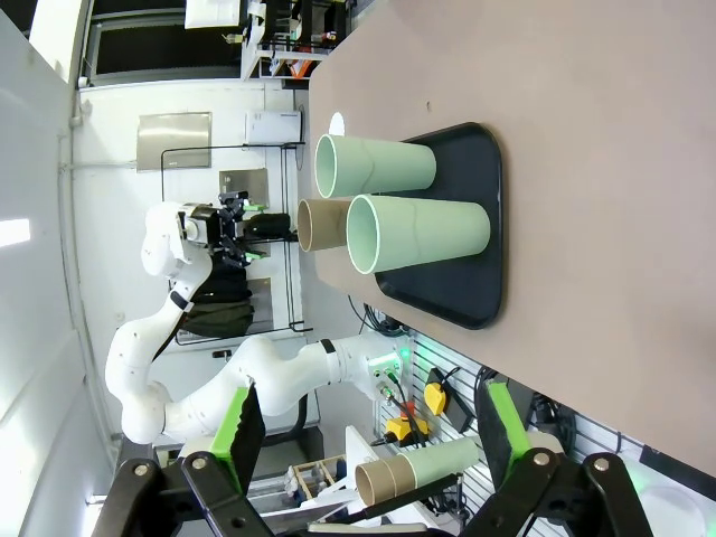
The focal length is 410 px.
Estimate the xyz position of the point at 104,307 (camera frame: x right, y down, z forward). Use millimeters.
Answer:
(-2728, 298, 3737)

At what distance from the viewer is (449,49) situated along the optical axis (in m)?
0.49

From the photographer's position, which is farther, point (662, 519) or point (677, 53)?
point (662, 519)

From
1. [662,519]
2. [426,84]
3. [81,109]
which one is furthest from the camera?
[81,109]

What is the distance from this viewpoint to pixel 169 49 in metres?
3.56

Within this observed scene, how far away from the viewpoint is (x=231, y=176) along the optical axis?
390.8 centimetres

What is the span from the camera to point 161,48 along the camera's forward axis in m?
3.52

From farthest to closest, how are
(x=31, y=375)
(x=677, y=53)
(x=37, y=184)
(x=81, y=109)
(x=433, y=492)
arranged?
(x=81, y=109), (x=37, y=184), (x=31, y=375), (x=433, y=492), (x=677, y=53)

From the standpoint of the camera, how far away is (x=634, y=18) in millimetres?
242

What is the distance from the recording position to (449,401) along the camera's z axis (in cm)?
83.3

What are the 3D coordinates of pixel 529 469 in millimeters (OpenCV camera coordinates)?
(47, 52, 97)

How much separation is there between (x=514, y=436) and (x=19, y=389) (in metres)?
3.42

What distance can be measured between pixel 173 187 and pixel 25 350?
2175mm

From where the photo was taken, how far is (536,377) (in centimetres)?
42.8

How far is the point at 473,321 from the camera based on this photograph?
1.688 feet

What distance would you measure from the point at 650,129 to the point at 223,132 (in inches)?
163.91

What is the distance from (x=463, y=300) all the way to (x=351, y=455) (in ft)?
3.08

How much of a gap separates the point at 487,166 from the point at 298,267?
3.75 metres

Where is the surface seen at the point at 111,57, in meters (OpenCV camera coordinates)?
(-2.711, -2.411, 3.357)

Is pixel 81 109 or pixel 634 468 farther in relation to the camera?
pixel 81 109

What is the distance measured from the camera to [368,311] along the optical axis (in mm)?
1080

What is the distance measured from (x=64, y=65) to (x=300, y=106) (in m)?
2.65

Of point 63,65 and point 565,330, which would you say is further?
point 63,65
